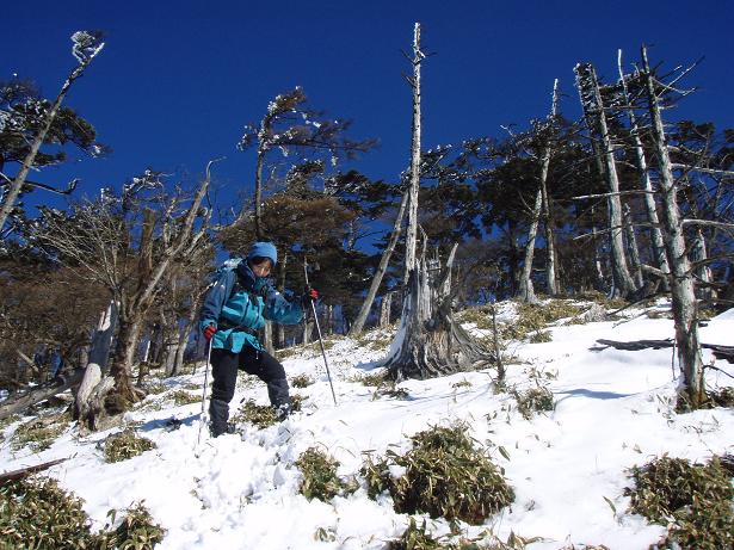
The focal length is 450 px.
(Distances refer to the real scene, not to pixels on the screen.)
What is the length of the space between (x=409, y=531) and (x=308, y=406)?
2708 millimetres

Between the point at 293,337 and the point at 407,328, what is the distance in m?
32.6

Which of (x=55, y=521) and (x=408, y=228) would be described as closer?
(x=55, y=521)

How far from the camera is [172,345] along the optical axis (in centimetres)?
1802

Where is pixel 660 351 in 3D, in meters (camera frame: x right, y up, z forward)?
(3.01, -0.78, 4.61)

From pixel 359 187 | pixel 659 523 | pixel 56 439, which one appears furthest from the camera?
pixel 359 187

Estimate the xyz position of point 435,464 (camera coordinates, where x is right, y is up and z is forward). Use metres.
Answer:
(0.43, -1.21, 2.86)

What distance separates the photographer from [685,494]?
239 centimetres

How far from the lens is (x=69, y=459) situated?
4.22m

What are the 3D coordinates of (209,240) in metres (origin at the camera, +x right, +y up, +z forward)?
(-4.67, 1.02, 13.29)

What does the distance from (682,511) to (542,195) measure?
1597 centimetres

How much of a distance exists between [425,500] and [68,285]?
15.8 m

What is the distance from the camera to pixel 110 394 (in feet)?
22.5

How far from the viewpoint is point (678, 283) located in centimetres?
338

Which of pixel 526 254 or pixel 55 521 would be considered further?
pixel 526 254

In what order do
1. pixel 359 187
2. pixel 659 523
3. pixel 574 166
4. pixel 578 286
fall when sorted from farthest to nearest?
pixel 578 286
pixel 359 187
pixel 574 166
pixel 659 523

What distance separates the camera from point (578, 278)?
31188mm

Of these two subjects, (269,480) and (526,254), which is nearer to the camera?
(269,480)

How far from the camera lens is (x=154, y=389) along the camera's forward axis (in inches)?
368

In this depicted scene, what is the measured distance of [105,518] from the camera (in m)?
2.86

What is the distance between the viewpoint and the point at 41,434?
6000 mm

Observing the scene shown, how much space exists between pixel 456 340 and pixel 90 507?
4.49m

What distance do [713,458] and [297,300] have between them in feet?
12.6
